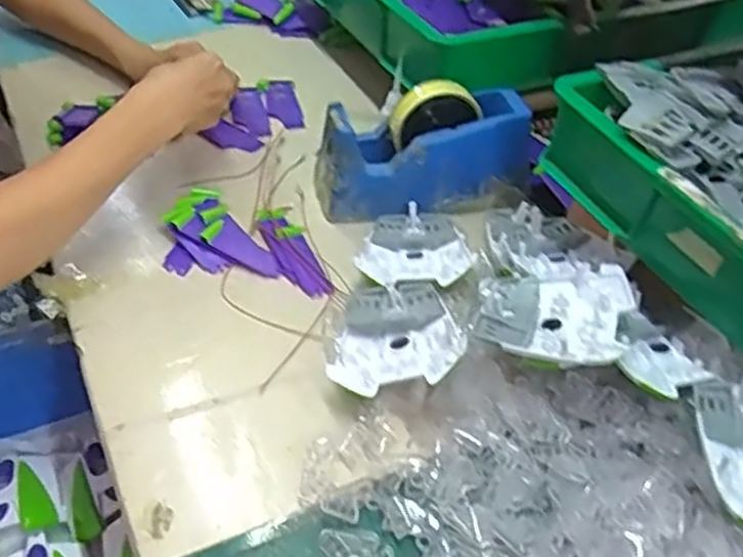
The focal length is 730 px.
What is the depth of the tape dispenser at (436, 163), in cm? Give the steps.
Edges: (314, 166), (528, 148)
Physical span ≈ 20.4 cm
Apparent span = √((528 − 314)² + (166 − 148)²) = 215 px
Depth = focal length × physical span ÷ apparent span = 730 × 20.4 ÷ 215 = 69.3 cm
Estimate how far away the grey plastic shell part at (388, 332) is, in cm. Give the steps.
Edges: (328, 339), (467, 339)
Physical span ≈ 10.9 cm
Apparent span = 467 − 328 = 139 px
Depth = focal length × physical span ÷ apparent span = 730 × 10.9 ÷ 139 = 57.2 cm
